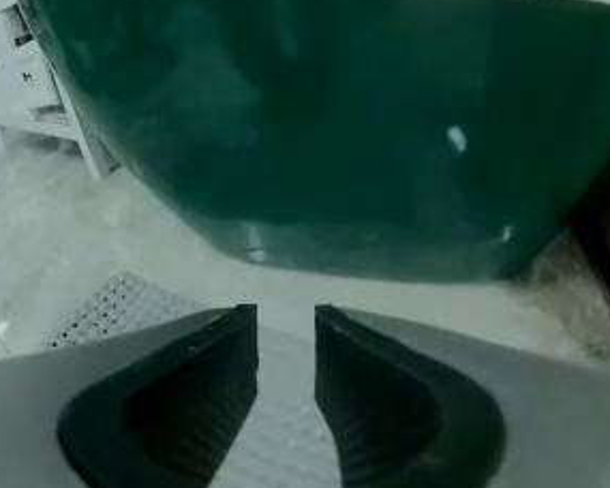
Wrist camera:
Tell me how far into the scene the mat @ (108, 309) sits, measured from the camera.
about 63.2cm
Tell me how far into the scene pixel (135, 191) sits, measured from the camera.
about 97.1cm
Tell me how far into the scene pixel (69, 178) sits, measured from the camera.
about 106.0cm
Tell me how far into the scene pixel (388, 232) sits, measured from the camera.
about 52.4cm
